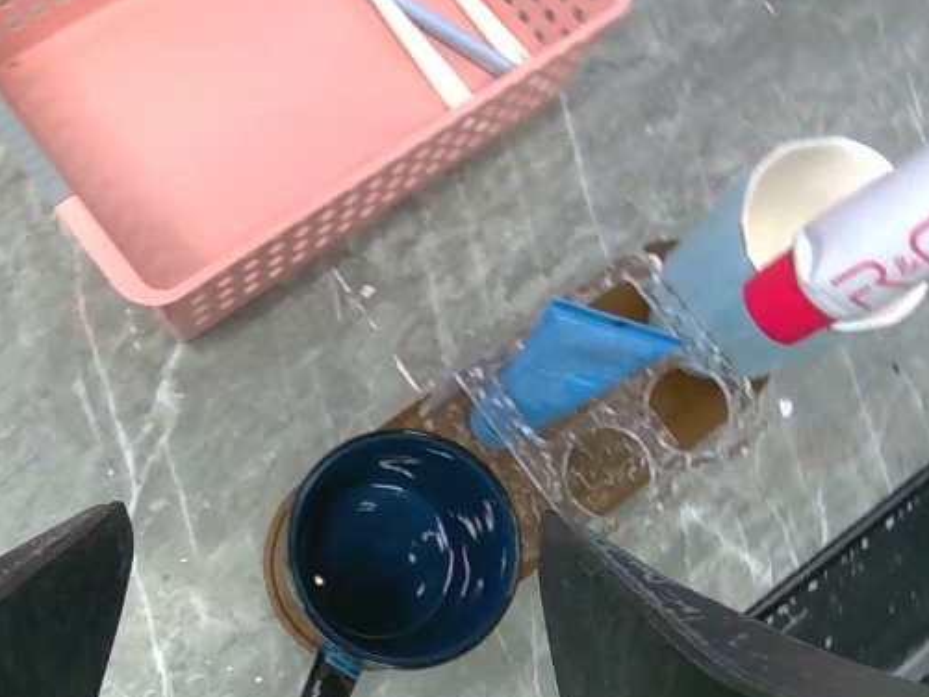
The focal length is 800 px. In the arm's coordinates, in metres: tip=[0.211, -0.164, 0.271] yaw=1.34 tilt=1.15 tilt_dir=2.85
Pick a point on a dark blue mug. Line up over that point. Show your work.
Dark blue mug: pixel (403, 512)
Where the gripper would land: (295, 584)
Gap right in the image ≈ 0.051 m
Gap up in the image ≈ 0.039 m
Image right, in the arm's axes = (cos(yaw), sin(yaw)) = (cos(1.34), sin(1.34)) = (0.229, 0.973)
Image up, in the arm's axes = (-sin(yaw), cos(yaw)) = (-0.973, 0.229)
Move = gap right × image right + gap up × image up = 0.051 × (0.229, 0.973) + 0.039 × (-0.973, 0.229) = (-0.026, 0.059) m
Target = tip + move = (0.211, -0.164) + (-0.026, 0.059) = (0.185, -0.105) m
Length of the move = √((-0.026)² + 0.059²) = 0.064 m
Lined up already (within 0.02 m)? 0.064 ≥ 0.02, so no
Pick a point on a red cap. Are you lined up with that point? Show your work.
Red cap: pixel (785, 312)
Where the gripper would land: (295, 584)
Gap right in the image ≈ 0.145 m
Gap up in the image ≈ 0.080 m
Image right, in the arm's axes = (cos(yaw), sin(yaw)) = (cos(1.34), sin(1.34)) = (0.229, 0.973)
Image up, in the arm's axes = (-sin(yaw), cos(yaw)) = (-0.973, 0.229)
Move = gap right × image right + gap up × image up = 0.145 × (0.229, 0.973) + 0.080 × (-0.973, 0.229) = (-0.045, 0.159) m
Target = tip + move = (0.211, -0.164) + (-0.045, 0.159) = (0.166, -0.005) m
Length of the move = √((-0.045)² + 0.159²) = 0.165 m
Lined up (within 0.02 m)? 0.165 ≥ 0.02, so no
